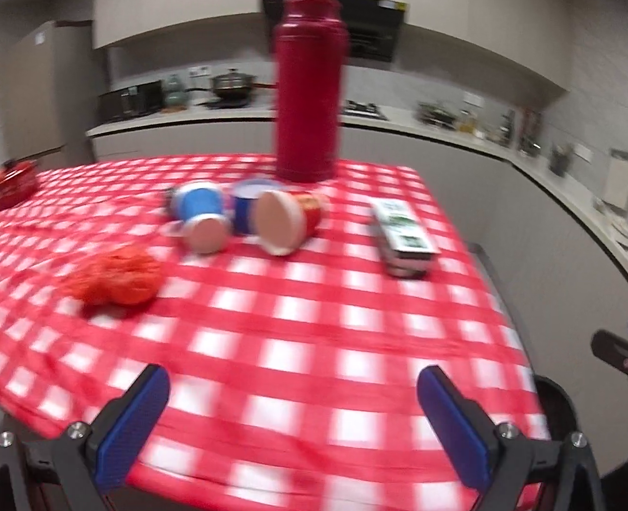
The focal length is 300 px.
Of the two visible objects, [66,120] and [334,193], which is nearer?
[334,193]

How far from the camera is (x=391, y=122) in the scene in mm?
1613

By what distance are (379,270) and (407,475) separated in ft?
0.750

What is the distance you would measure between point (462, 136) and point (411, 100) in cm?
51.3

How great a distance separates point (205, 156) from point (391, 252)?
1.786 feet

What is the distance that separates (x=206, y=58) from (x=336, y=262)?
2288mm

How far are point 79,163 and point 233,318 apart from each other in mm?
2348

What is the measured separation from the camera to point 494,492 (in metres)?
0.042

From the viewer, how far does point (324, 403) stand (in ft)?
0.663

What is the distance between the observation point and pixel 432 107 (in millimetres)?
1796

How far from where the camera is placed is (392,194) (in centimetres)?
53.1

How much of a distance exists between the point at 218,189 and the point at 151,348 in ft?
0.747

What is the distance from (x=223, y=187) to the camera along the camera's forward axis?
499 millimetres

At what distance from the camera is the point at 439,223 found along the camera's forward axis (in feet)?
1.503

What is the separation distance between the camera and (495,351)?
0.813 feet

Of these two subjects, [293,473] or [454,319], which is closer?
[293,473]

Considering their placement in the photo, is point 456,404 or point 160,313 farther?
point 160,313

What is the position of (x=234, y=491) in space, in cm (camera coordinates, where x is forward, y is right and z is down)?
(13.8, -4.8, 15.0)

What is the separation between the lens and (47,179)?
23.95 inches

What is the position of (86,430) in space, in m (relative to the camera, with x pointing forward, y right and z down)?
(0.055, -0.065, 0.049)

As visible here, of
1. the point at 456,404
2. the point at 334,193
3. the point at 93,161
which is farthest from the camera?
the point at 93,161

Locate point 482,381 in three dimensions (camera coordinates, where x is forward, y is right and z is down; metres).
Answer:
(0.218, 0.156, 0.109)

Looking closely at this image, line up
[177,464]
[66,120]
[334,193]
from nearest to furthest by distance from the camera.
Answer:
[177,464], [334,193], [66,120]
